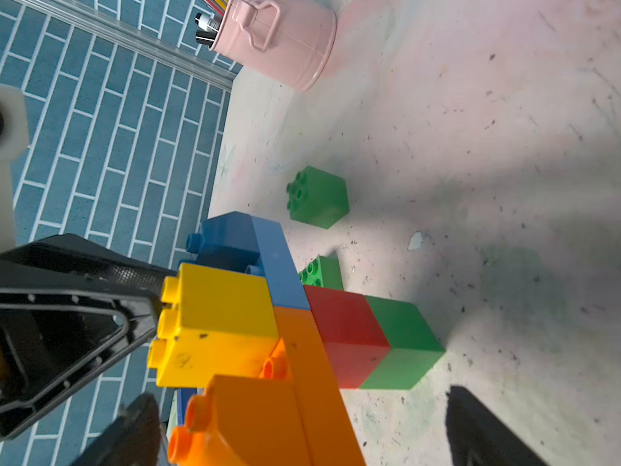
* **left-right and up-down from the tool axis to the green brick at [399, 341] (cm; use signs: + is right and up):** (+5.1, -3.9)
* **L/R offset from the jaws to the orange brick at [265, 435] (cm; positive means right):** -0.9
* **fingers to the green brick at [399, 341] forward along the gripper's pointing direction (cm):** 6.0
